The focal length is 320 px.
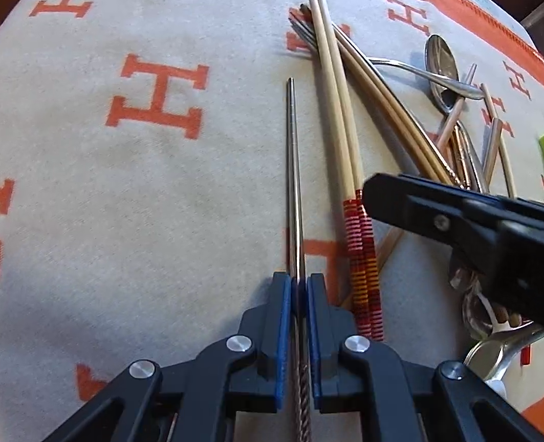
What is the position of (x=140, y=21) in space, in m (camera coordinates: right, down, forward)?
(-0.079, -0.113, 0.145)

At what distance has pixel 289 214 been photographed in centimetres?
14.0

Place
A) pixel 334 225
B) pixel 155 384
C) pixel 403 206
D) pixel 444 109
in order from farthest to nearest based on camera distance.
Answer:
pixel 444 109, pixel 334 225, pixel 403 206, pixel 155 384

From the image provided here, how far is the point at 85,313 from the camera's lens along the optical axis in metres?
0.107

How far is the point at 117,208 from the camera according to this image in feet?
0.398

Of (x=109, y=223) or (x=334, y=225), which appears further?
(x=334, y=225)

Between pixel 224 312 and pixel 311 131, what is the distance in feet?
0.316

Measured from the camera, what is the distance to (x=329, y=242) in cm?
14.2

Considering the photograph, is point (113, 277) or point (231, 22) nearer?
point (113, 277)

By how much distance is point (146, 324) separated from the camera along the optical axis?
0.114m

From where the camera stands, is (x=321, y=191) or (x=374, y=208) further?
(x=321, y=191)

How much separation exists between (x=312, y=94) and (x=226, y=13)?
77 millimetres

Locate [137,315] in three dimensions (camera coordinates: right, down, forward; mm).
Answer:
(-53, 38, 113)

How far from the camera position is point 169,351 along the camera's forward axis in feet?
0.371

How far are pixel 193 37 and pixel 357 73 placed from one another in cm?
9.8

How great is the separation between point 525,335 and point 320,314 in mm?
154

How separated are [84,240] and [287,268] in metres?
0.087

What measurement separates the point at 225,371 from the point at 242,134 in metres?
0.106

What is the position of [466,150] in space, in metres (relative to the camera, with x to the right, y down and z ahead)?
(0.130, -0.046, 0.179)

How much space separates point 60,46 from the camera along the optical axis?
12.8cm

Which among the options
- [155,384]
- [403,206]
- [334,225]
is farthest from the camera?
[334,225]

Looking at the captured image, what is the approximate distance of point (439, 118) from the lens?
187 mm

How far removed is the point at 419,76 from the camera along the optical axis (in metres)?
0.193
